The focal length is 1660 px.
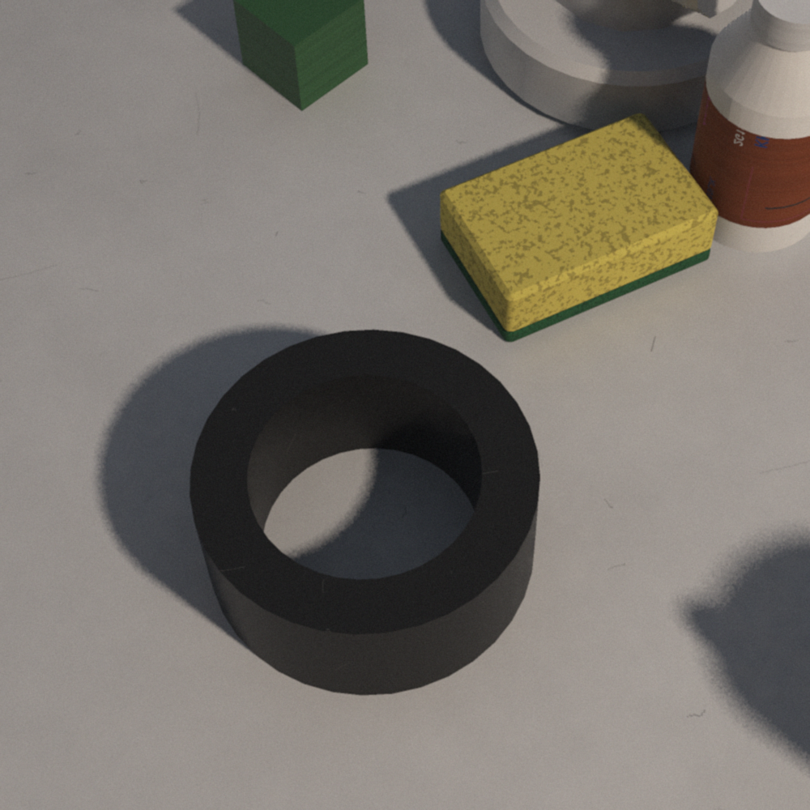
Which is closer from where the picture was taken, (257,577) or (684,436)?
(257,577)

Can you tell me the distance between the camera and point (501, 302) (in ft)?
1.984

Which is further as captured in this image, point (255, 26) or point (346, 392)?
point (255, 26)

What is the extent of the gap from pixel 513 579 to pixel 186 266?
19.7cm

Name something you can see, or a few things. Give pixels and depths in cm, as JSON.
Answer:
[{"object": "sponge", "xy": [576, 226], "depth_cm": 61.3}]

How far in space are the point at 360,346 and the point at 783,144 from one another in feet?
0.548

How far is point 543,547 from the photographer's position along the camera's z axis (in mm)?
575

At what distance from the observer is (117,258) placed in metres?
0.647

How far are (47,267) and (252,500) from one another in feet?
0.510

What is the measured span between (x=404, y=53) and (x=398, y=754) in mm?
308

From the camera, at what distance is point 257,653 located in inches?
21.79

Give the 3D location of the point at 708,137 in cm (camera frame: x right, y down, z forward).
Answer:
(11.1, -9.8, 60.8)

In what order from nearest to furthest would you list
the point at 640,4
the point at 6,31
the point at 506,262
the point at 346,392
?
the point at 346,392
the point at 506,262
the point at 640,4
the point at 6,31

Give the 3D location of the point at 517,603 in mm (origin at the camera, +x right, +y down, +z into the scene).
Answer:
(38, 66, 557)

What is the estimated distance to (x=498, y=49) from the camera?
0.675 metres

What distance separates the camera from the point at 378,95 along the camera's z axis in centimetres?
68.9

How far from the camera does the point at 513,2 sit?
2.187ft

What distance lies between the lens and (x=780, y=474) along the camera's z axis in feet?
1.928
